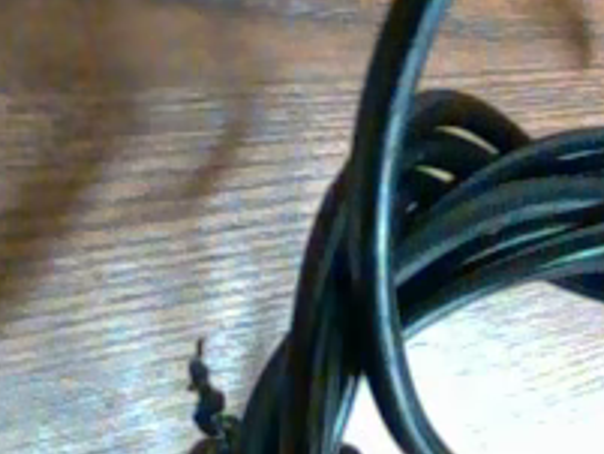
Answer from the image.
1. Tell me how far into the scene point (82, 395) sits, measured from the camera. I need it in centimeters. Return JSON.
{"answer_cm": 12.8}
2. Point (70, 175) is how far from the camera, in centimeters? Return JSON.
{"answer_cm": 12.2}
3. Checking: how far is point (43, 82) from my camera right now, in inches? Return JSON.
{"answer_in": 4.6}
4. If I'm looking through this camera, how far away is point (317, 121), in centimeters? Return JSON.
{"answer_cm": 14.5}
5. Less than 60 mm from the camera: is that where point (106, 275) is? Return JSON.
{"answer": false}
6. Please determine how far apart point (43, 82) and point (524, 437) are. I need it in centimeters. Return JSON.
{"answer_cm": 11.6}
